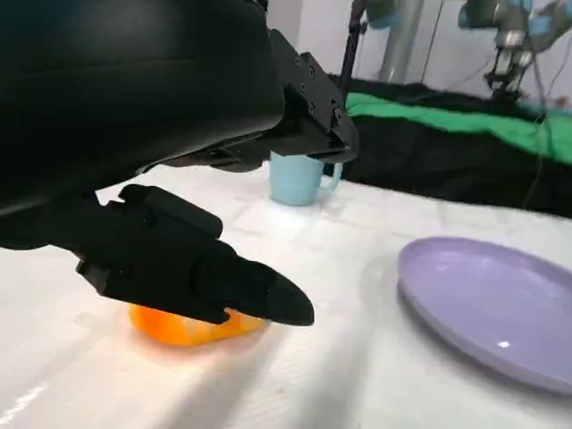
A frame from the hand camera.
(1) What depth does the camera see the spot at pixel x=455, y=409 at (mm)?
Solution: About 218mm
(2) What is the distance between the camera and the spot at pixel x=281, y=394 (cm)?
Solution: About 21.5cm
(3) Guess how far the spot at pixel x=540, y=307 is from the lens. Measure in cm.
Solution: About 32.4cm
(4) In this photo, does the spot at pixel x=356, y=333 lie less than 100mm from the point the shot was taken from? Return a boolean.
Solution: False
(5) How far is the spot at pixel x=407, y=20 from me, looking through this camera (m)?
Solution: About 1.517m
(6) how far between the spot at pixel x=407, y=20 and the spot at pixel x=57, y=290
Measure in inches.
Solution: About 66.5in
